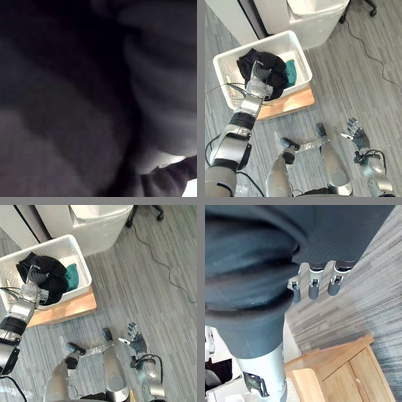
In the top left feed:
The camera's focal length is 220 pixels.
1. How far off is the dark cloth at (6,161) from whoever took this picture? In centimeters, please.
I'd say 6.2 cm.
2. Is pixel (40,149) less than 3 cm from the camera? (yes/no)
No.
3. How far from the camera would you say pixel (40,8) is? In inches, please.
That's 3.1 in.
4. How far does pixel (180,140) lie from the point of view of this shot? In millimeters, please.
I'd say 70 mm.
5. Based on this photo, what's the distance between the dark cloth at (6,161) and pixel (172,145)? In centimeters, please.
roughly 5.3 cm
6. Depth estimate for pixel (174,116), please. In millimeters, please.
About 65 mm from the camera.
